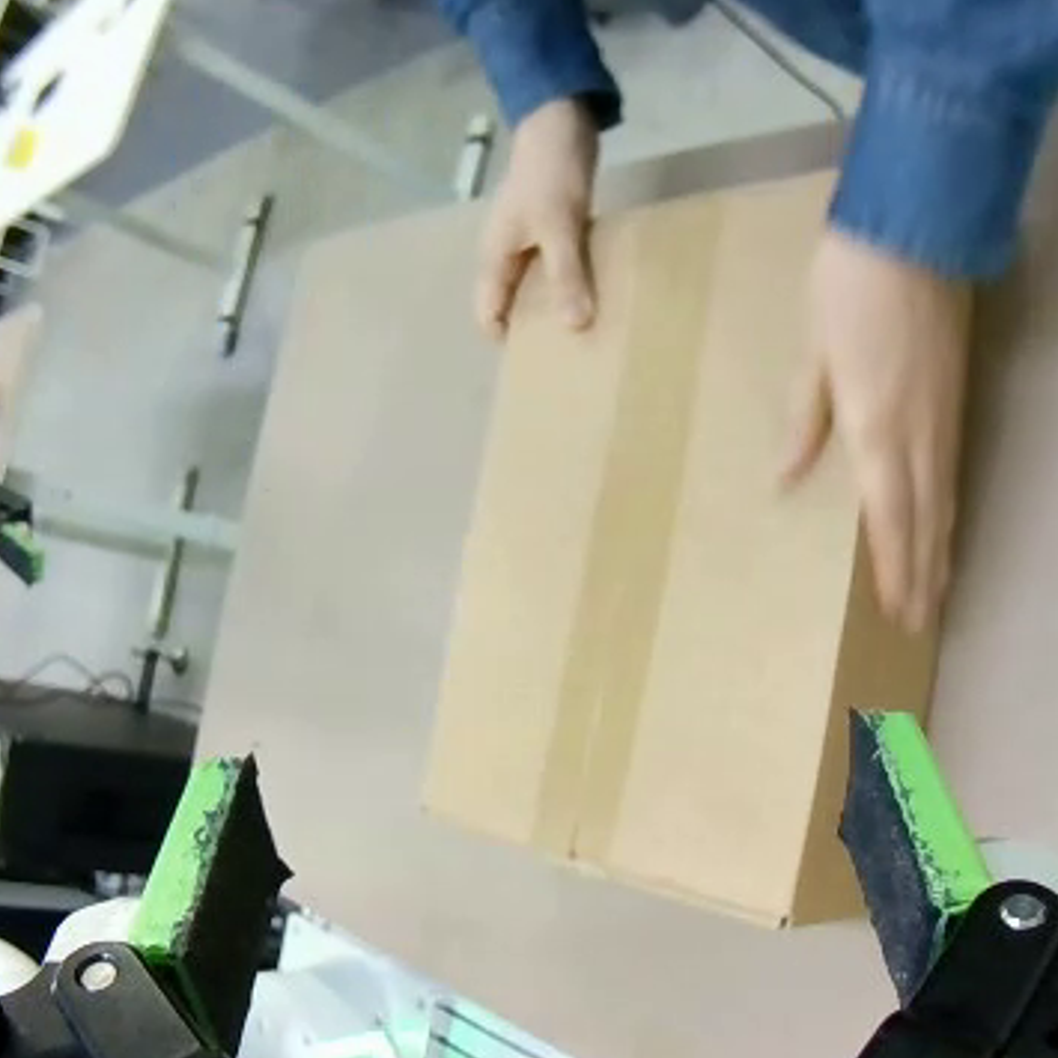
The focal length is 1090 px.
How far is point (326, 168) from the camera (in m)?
2.72
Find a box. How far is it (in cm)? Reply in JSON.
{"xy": [672, 636], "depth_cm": 50.8}
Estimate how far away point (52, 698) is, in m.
2.11
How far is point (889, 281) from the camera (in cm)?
42.2
